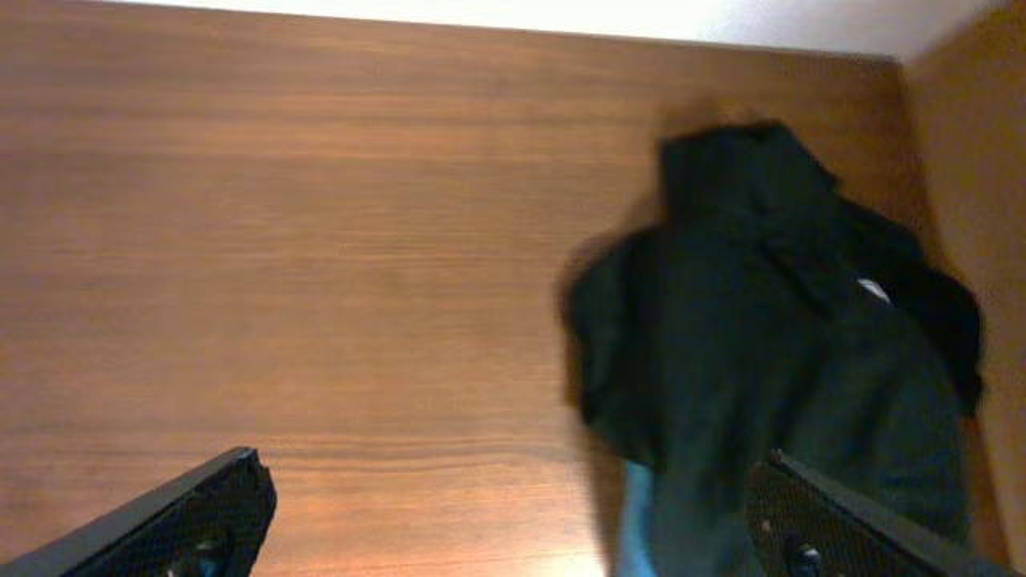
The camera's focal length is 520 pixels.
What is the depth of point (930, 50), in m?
0.576
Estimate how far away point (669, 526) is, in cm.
37.4
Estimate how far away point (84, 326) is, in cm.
40.8
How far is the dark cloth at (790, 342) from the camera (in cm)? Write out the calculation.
Actual size: about 25.9 cm
Opposite edges: (582, 377), (917, 322)
Apparent size = sqrt((917 - 582)^2 + (377 - 322)^2) = 339 px
Depth = focal length * actual size / apparent size = 520 * 25.9 / 339 = 39.7 cm
